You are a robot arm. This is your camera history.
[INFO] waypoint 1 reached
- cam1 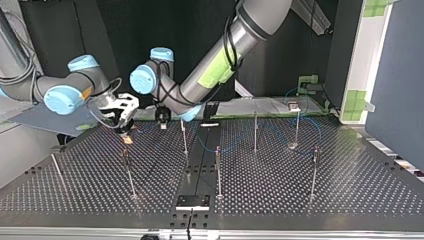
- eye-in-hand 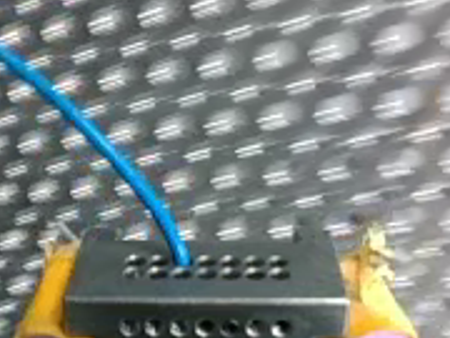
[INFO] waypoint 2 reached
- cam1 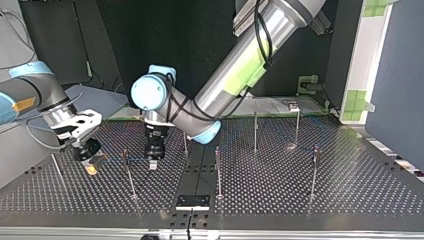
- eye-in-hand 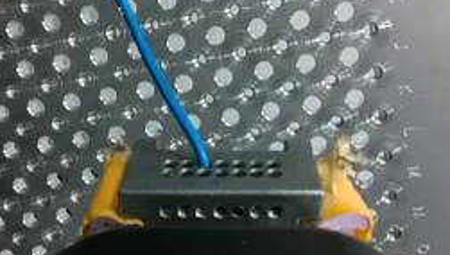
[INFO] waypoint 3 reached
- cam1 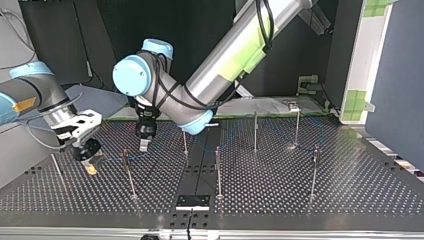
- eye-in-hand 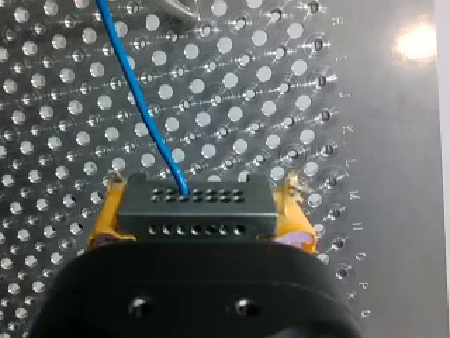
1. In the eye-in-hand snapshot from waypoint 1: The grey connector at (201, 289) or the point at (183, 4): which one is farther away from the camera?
The point at (183, 4).
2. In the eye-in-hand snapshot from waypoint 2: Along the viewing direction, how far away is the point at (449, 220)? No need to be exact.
Its depth is about 264 mm.
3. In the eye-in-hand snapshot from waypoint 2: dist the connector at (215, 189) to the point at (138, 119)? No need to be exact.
Looks like 165 mm.
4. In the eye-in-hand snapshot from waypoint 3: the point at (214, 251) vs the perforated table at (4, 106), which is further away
The perforated table at (4, 106) sits farther back.
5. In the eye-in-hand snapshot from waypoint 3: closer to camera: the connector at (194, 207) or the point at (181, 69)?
The nearer one is the connector at (194, 207).
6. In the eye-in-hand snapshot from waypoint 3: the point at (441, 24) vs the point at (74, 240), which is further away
The point at (74, 240) is further.
